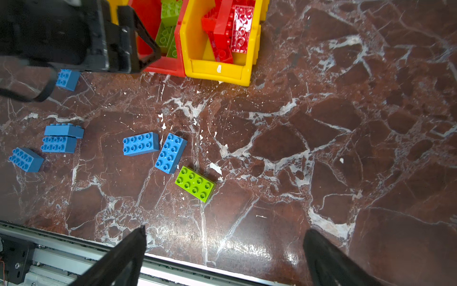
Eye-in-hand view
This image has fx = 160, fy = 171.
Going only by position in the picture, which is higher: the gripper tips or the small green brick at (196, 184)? The small green brick at (196, 184).
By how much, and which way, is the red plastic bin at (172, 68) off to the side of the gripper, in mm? 91 mm left.
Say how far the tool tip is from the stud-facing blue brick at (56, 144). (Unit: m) Around 0.441 m.
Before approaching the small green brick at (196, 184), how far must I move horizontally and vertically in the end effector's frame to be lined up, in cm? 4.2 cm left, 9.0 cm down.
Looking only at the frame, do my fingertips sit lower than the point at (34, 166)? Yes.
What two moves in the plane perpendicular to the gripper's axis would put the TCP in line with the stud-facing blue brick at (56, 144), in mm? 355 mm left, 69 mm down.
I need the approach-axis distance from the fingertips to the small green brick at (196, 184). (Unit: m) Around 0.152 m.
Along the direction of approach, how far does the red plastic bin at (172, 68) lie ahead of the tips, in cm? Around 26.8 cm.
